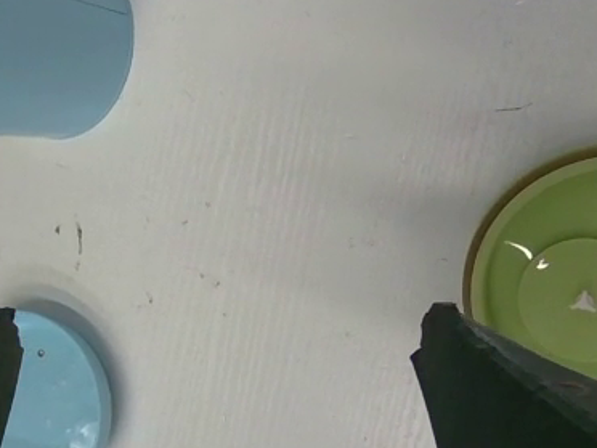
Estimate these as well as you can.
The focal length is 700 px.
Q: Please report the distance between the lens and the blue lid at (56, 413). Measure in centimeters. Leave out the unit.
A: 38.1
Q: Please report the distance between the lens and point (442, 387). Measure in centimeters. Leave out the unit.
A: 13.8
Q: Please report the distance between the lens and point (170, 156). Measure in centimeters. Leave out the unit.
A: 34.7
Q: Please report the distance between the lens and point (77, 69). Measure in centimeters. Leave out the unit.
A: 31.7
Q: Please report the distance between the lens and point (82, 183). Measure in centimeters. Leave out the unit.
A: 37.2
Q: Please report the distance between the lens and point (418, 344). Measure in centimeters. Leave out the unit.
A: 30.5
